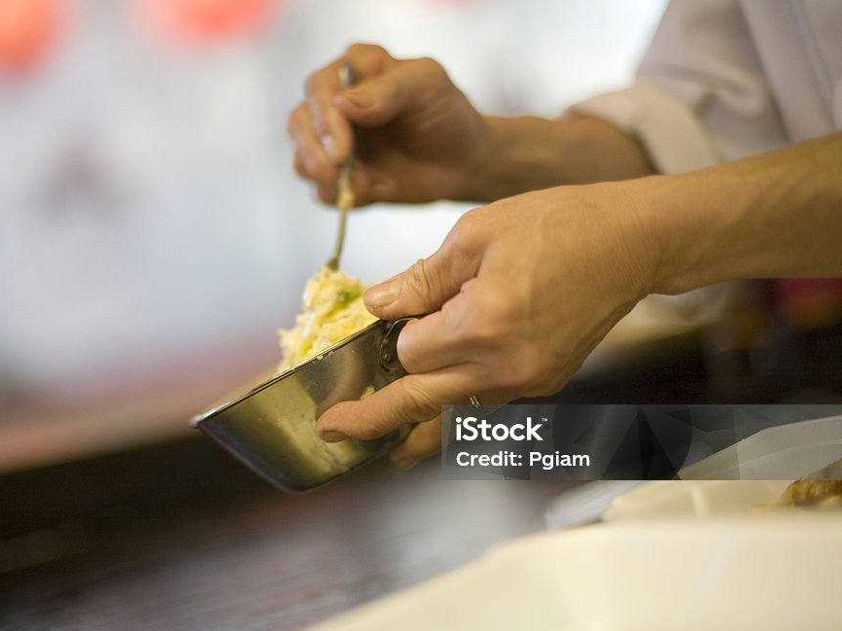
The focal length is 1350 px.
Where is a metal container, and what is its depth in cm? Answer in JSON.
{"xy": [299, 406], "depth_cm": 50.7}
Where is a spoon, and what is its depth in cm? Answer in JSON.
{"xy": [343, 177], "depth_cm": 64.2}
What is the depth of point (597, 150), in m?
0.75
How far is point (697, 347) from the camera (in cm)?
95.1
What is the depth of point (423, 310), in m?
0.51
